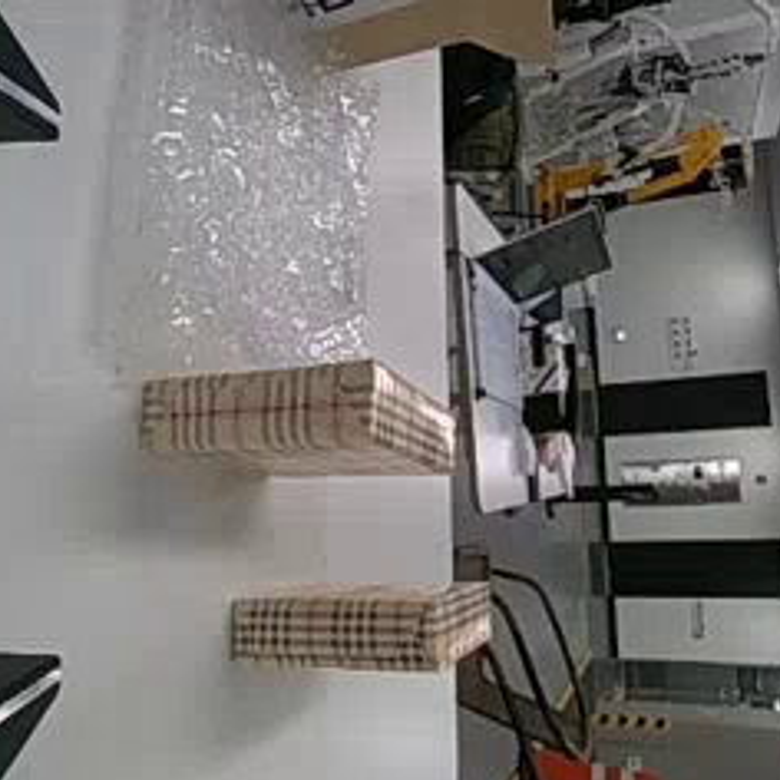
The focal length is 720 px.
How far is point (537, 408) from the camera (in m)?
1.61
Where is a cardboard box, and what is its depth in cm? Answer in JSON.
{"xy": [385, 38], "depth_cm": 45.2}
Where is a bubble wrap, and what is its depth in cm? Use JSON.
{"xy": [236, 223], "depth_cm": 35.1}
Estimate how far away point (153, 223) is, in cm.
29.5
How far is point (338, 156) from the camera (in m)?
0.47
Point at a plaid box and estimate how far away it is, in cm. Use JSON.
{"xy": [365, 629], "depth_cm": 31.5}
